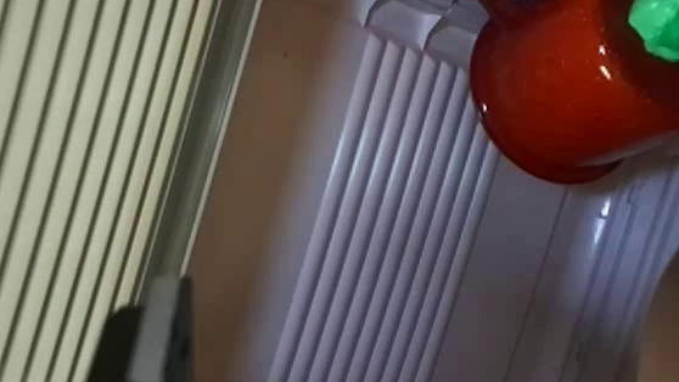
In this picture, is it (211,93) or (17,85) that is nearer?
(17,85)

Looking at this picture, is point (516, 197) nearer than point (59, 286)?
No

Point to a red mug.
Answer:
[568, 84]

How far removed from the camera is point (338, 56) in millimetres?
406

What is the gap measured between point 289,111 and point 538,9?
0.114 meters

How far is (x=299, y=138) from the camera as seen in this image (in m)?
0.408

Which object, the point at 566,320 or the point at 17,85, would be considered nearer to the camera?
the point at 17,85

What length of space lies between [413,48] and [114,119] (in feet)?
0.604

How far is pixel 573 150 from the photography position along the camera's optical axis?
1.320 feet

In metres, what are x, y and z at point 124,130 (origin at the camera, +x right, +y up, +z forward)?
(-0.071, 0.020, 0.291)

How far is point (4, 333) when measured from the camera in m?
0.263

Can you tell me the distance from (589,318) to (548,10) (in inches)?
8.61

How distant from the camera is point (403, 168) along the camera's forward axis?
1.494 feet

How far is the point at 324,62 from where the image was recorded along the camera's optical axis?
0.401m

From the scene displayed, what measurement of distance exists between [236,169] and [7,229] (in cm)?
14.0

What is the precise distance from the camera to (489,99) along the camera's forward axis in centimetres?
42.2

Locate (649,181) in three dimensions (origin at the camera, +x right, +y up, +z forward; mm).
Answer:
(166, 5, 497)

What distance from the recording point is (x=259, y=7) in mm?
329
